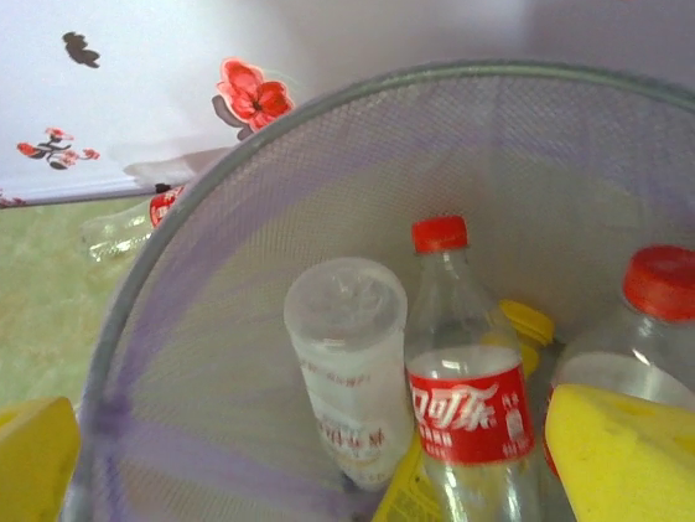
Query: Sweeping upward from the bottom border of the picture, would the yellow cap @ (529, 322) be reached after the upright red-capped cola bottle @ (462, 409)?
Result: yes
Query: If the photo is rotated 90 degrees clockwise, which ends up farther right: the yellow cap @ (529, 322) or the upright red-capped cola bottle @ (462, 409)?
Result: the yellow cap
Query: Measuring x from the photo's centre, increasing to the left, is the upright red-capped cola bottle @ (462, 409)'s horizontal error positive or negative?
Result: negative
